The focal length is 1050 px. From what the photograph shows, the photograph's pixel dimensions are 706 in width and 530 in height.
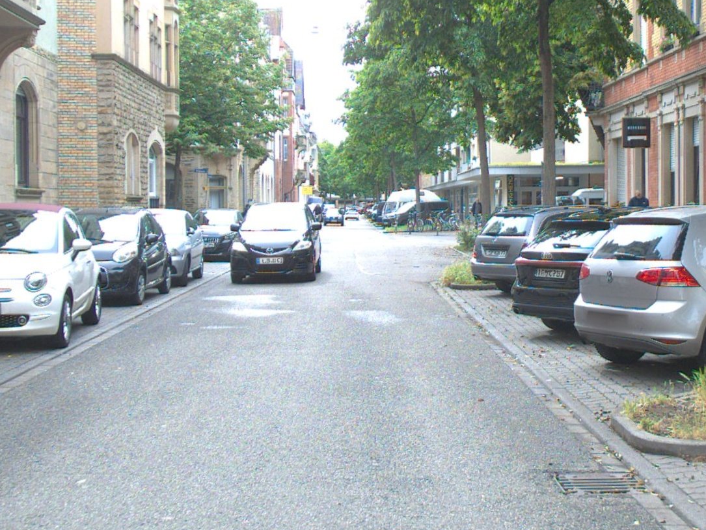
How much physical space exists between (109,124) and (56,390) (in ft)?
70.1

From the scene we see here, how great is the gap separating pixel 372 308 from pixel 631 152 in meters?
17.2

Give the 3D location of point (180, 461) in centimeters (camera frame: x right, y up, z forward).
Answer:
(-104, -113, 651)

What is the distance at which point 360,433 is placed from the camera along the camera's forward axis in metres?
7.34

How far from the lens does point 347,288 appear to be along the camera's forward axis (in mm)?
20003

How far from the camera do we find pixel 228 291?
19740mm

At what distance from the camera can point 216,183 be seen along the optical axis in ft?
199

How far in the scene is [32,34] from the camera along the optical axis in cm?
1899

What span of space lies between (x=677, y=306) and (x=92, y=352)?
20.2ft

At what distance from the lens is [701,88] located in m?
24.4

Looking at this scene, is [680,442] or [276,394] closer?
[680,442]

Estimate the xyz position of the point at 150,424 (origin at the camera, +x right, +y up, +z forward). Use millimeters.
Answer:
(-1427, -1076, 7653)

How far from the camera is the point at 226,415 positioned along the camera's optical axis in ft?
26.4

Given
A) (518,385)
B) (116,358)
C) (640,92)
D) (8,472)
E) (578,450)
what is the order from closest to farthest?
(8,472)
(578,450)
(518,385)
(116,358)
(640,92)

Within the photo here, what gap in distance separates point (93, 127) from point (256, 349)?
19.5 meters

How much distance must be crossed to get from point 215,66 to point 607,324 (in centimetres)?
4166

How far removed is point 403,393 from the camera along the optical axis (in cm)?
884

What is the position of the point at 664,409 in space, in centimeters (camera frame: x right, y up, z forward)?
(225, -100, 749)

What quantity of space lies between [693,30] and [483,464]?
20.5 metres

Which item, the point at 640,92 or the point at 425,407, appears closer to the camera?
the point at 425,407

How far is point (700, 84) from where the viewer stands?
24205 mm

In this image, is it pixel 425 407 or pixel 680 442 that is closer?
pixel 680 442

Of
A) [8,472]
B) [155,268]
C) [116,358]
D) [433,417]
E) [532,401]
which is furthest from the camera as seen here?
[155,268]
